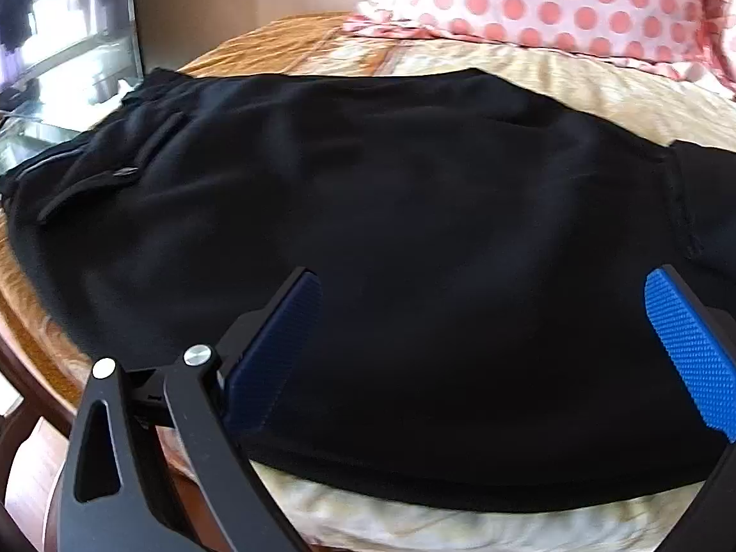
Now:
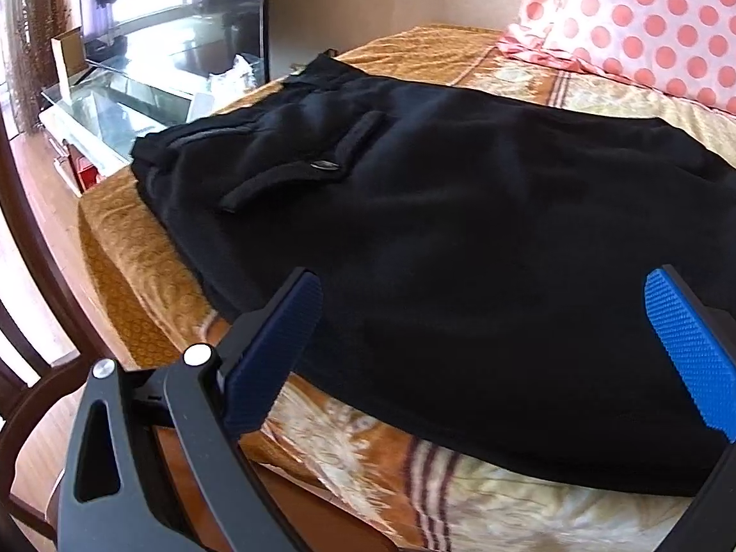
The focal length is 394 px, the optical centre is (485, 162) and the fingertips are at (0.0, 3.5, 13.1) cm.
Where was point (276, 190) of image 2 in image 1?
[78, 200]
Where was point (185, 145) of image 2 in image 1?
[26, 174]
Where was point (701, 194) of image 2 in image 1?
[518, 144]
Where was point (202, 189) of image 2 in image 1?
[30, 210]
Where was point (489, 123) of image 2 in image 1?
[270, 104]
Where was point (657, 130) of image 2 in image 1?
[470, 82]
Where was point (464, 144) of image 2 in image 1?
[240, 129]
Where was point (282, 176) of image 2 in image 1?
[80, 187]
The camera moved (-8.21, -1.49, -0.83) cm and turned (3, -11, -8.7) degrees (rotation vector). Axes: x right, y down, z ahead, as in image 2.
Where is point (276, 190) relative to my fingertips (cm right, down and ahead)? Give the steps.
Same point in image 1: (78, 200)
Lens distortion: too large to triangulate
Estimated depth: about 15.3 cm
Right of the camera: about -9.0 cm
Down from the camera: about 1.2 cm
From the fingertips = (right, down, depth) - fingertips = (-9.0, 1.2, 15.3) - (0.0, 3.5, 13.1) = (-9.0, -2.3, 2.2) cm
If I closed now, would that point be between the fingertips? no
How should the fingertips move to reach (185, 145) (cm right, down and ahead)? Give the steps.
Same point in image 1: (26, 174)
Lens distortion: too large to triangulate
Estimated depth: about 15.4 cm
Right of the camera: about -14.9 cm
Down from the camera: about -0.9 cm
From the fingertips = (right, down, depth) - fingertips = (-14.9, -0.9, 15.4) - (0.0, 3.5, 13.1) = (-14.9, -4.4, 2.3) cm
If I closed now, would that point be between the fingertips? no
